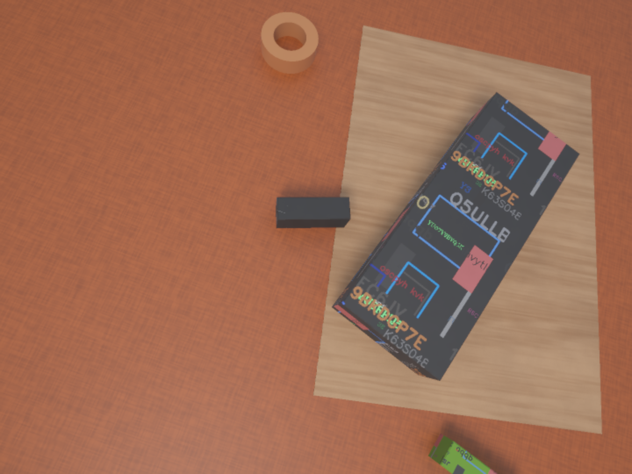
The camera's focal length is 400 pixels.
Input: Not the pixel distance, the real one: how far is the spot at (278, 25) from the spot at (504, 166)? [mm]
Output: 250mm
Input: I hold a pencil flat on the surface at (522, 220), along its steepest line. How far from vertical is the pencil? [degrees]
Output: 90 deg
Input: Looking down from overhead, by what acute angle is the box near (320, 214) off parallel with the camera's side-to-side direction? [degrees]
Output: 3 deg
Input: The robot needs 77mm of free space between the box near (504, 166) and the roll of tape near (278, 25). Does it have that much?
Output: Yes
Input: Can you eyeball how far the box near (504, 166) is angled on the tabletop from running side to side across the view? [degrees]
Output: 53 deg
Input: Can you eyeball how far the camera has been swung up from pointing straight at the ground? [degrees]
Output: 15 deg
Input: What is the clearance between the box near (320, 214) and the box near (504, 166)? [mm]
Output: 34mm
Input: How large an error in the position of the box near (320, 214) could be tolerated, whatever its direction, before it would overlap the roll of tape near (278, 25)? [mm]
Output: 140mm
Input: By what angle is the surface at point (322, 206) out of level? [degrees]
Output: 0 deg
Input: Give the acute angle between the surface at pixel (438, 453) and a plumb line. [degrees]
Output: 0 deg
